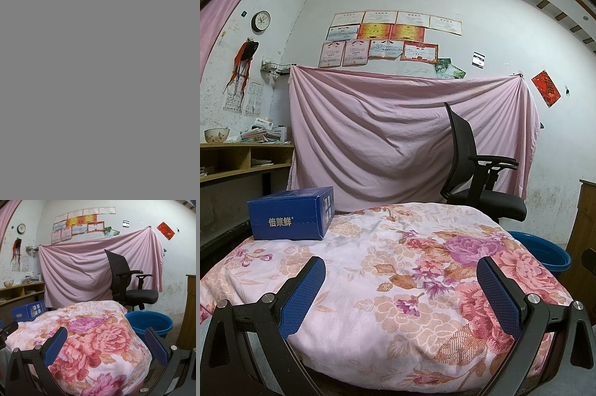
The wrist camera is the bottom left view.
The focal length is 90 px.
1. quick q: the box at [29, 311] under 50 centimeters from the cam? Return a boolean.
true
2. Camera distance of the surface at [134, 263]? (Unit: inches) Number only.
47.0
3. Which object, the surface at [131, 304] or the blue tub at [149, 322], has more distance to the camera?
surface at [131, 304]
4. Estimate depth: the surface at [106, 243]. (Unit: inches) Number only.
45.0
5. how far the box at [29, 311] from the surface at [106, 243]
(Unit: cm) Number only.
123.2
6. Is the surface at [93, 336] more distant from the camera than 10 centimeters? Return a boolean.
true
